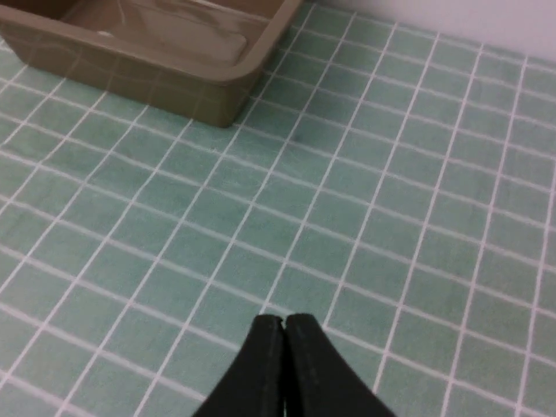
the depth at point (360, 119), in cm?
Point (360, 119) sits about 53.1 cm away.
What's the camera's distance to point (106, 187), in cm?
Depth: 46.2 cm.
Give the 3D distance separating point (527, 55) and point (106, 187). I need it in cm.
roughly 45.7 cm
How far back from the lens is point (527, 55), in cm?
Depth: 57.7 cm.
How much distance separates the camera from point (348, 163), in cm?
It's 49.6 cm away.
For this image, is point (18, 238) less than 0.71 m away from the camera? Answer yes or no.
Yes.
